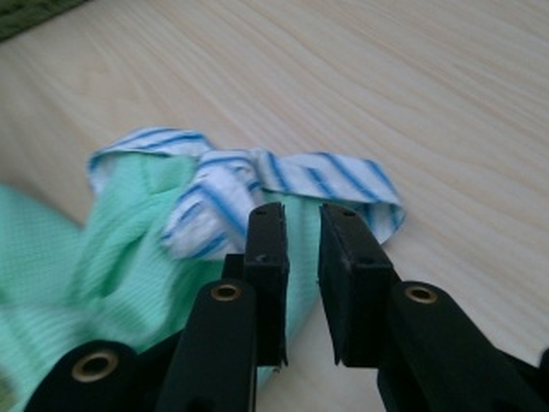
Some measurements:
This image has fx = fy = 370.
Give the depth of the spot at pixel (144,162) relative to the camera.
About 19.1 cm from the camera.
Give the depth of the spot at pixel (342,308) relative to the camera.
About 7.7 cm from the camera.
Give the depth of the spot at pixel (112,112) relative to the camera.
About 22.5 cm from the camera.
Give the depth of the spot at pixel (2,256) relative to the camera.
About 16.2 cm from the camera.
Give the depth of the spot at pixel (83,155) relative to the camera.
About 20.9 cm from the camera.
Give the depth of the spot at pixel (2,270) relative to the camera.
About 16.0 cm from the camera.
